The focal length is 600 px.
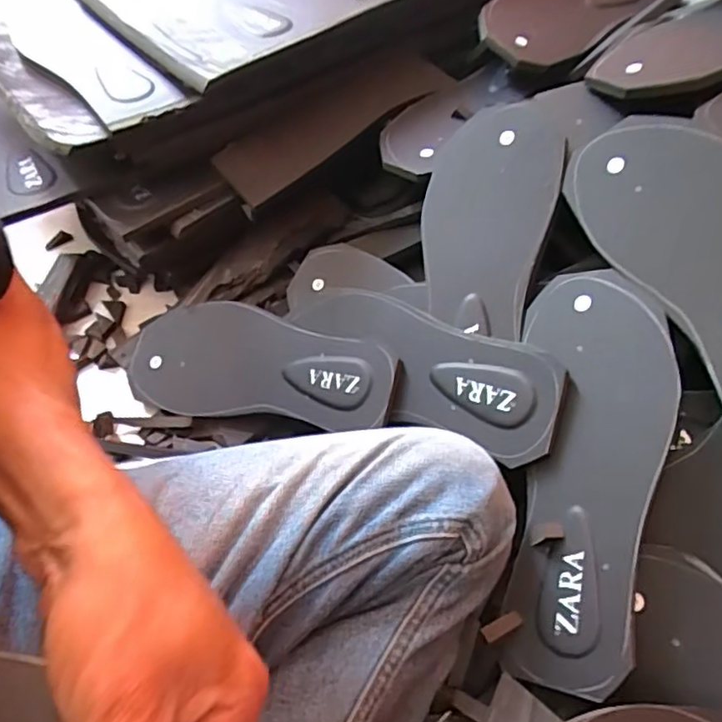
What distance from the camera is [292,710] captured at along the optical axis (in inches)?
12.88

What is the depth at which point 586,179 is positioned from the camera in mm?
419

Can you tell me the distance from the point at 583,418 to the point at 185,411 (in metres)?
0.322

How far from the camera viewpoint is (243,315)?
20.57 inches

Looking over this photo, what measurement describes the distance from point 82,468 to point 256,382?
0.267m

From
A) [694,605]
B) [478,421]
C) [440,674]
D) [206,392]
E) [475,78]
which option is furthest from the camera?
[475,78]

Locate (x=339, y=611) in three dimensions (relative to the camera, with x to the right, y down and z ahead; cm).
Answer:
(-1.2, 14.0, 34.0)

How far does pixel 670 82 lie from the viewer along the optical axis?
41.3 cm

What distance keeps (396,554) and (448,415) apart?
4.71 inches

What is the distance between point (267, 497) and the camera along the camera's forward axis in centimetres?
35.8

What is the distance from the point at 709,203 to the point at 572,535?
225 mm

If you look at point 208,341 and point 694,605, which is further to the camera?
point 208,341

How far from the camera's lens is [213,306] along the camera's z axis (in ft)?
1.755

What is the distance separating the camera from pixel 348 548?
1.104ft

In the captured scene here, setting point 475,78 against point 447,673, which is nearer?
point 447,673

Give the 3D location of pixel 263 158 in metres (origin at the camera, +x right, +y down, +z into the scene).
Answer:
(-0.088, -0.184, 0.548)

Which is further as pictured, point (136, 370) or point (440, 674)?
point (136, 370)

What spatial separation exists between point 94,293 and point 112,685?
50.7 cm

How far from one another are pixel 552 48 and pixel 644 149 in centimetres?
23.2

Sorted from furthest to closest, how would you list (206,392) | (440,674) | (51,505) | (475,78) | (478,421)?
(475,78) → (206,392) → (478,421) → (440,674) → (51,505)

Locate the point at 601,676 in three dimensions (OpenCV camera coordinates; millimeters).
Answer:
(129, 169, 321)

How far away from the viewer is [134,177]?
557 millimetres

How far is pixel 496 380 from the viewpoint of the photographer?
0.406 meters
